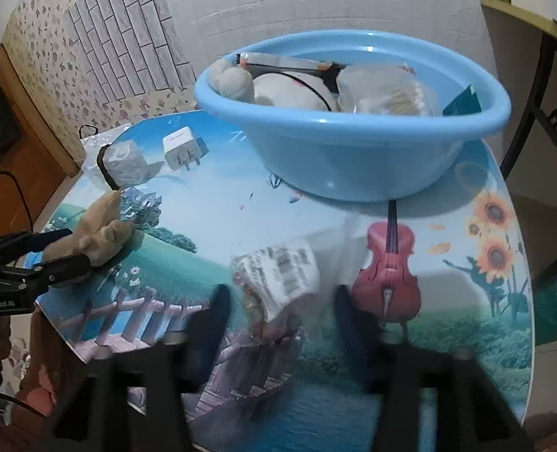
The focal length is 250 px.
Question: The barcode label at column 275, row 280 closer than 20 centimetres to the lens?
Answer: Yes

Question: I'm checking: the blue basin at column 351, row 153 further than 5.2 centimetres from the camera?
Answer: Yes

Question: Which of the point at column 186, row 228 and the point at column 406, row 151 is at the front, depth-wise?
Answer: The point at column 406, row 151 is closer.

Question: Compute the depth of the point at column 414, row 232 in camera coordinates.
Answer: Around 16.4 centimetres.

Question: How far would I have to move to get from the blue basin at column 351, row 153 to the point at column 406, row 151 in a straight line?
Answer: ~3.0 centimetres

